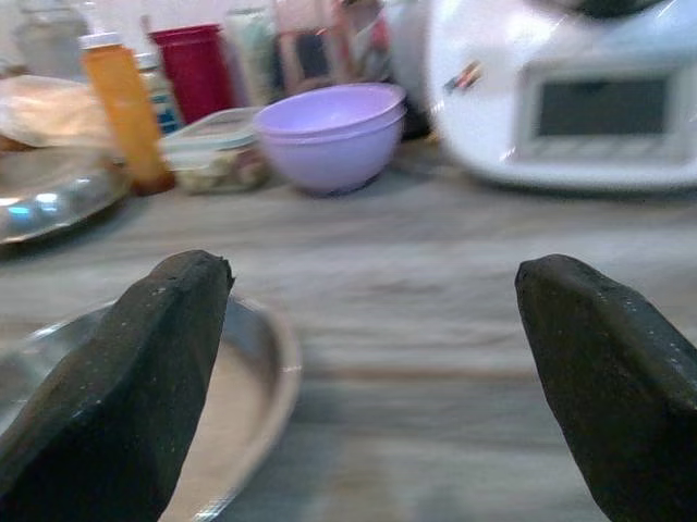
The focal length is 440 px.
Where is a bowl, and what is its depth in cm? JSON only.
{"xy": [325, 165], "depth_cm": 38.1}
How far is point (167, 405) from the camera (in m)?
0.067
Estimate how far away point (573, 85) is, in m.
0.339
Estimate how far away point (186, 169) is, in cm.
44.9
